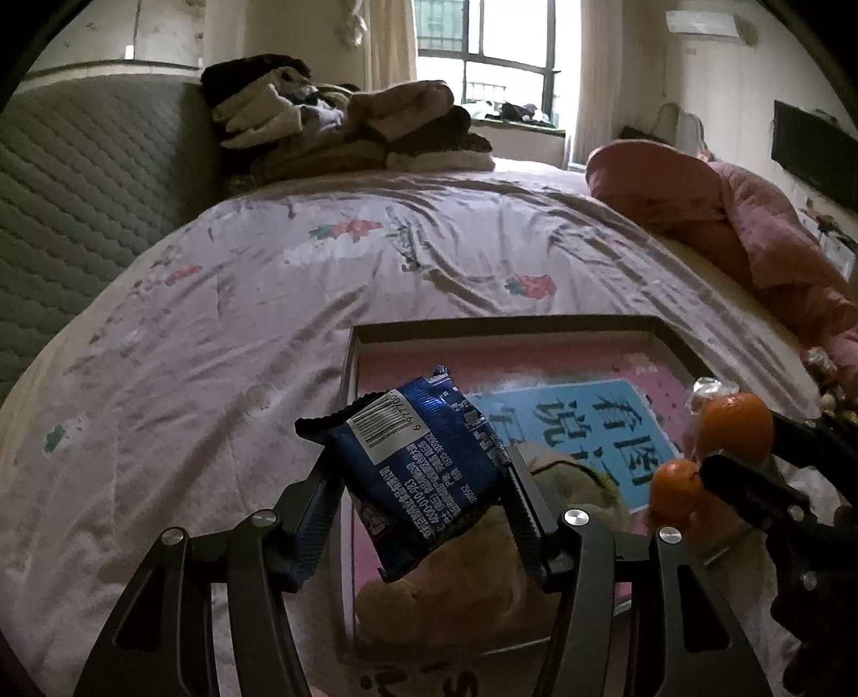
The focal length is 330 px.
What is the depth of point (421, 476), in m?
0.097
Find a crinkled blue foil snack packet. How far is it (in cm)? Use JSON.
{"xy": [424, 460], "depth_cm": 10.0}
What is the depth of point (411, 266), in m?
0.384
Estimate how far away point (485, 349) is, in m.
0.272
